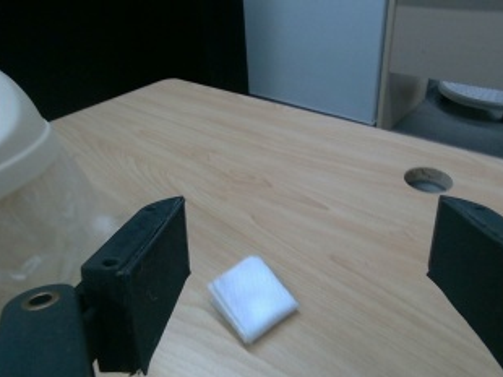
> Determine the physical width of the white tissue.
1.8 in
